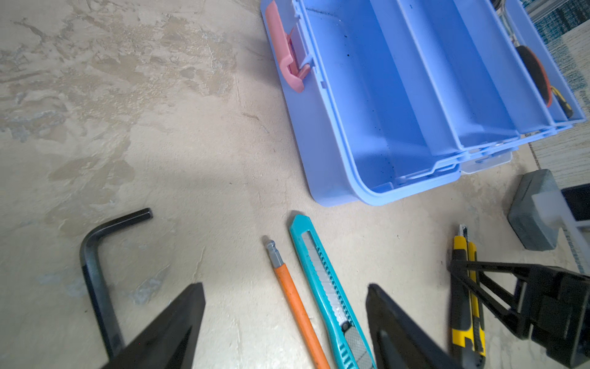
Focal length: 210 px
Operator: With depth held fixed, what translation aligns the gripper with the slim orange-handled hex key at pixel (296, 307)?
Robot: right 13 millimeters and down 80 millimeters
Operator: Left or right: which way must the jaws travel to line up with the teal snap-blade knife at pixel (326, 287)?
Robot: right
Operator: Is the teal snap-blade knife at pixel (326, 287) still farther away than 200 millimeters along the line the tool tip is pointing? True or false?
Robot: false
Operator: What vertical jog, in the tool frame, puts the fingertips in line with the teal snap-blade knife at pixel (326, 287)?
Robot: down 80 millimeters
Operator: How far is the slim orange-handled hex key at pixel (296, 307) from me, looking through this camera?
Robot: 172 millimeters
